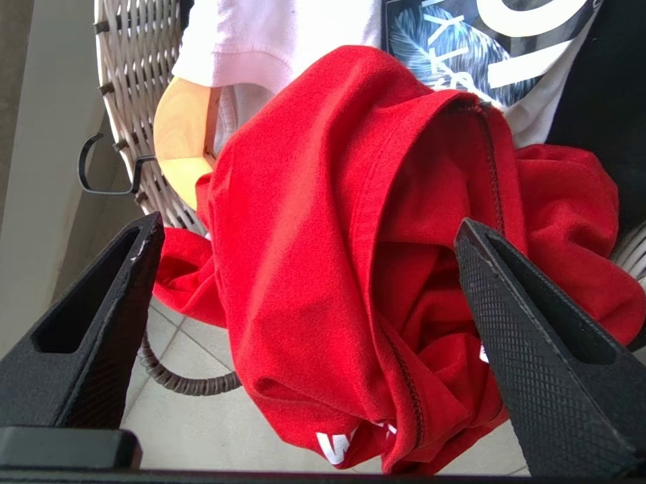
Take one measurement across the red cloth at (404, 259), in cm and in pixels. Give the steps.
Physical span ~ 17.9 cm
Edge pixels: (250, 395), (535, 145)
Span in the image = sqrt((535 - 250)**2 + (395 - 145)**2) = 379 px
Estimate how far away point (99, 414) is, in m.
0.077
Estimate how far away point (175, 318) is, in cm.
89.4
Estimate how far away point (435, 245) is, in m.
0.186
